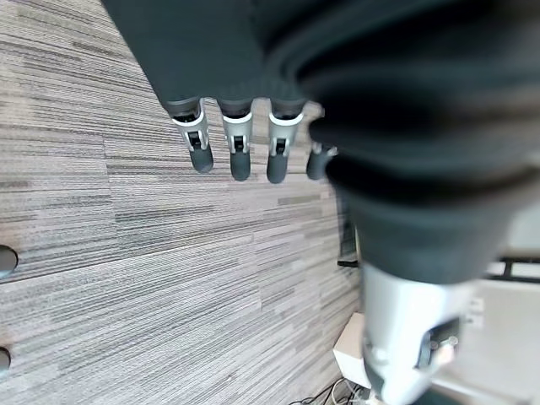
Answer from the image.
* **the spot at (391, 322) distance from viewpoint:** 10.3 cm
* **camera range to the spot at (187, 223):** 72.9 cm
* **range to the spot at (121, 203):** 60.1 cm
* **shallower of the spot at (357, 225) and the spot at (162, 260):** The spot at (357, 225)
